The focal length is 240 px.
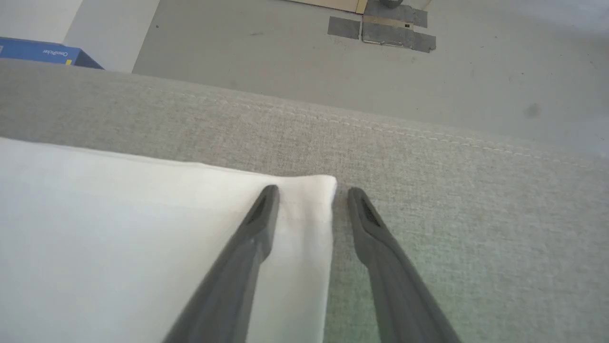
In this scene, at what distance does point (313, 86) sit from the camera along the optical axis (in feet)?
1.714

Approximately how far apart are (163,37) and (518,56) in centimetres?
86.7

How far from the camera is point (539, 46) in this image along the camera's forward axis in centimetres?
56.7

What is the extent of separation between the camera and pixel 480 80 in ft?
1.774

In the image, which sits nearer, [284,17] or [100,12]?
[100,12]

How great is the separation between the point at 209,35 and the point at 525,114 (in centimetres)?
76.7

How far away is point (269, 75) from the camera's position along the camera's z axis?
524 mm

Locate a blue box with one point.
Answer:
(38, 50)

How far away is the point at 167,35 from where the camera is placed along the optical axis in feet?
1.766

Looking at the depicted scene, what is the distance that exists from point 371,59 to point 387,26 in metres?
0.098

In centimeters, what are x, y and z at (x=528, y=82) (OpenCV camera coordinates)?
(54.8, -21.7, 54.6)

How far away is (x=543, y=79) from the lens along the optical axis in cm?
54.9

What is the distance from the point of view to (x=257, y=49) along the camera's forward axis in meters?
0.535

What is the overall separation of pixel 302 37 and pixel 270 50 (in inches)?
3.21

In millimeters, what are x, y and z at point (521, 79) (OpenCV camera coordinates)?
(531, -222, 546)

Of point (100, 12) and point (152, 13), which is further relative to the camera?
point (152, 13)

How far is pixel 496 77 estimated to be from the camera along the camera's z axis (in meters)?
0.544
